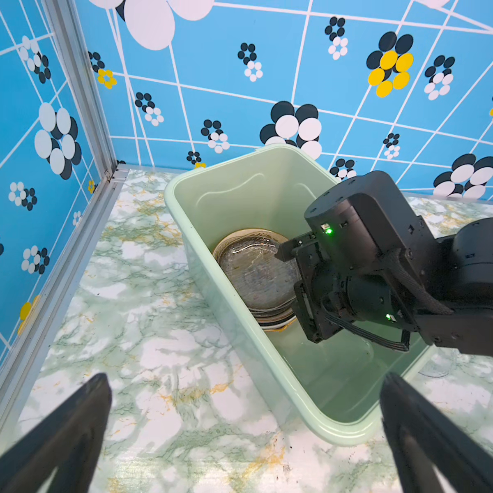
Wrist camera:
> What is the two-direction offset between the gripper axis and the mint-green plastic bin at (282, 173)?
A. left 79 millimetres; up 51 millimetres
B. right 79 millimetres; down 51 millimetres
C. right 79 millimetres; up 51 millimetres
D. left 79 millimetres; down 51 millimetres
B. right 79 millimetres; down 51 millimetres
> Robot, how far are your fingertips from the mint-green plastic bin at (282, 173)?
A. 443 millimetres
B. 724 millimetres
A. 443 millimetres
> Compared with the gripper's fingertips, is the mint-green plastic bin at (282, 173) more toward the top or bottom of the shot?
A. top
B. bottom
A. top
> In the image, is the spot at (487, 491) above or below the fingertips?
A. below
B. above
A. below
